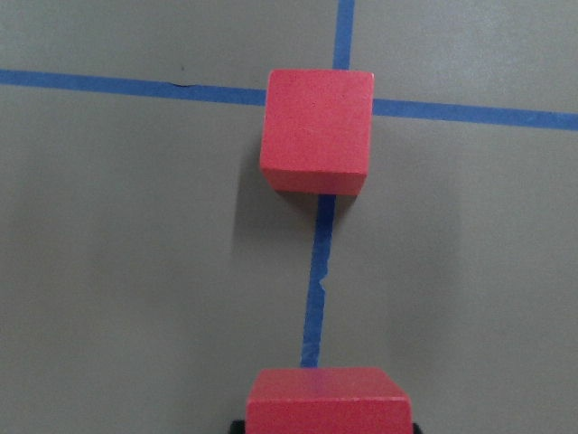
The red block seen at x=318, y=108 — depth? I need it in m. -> 0.196 m
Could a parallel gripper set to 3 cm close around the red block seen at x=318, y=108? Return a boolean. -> False
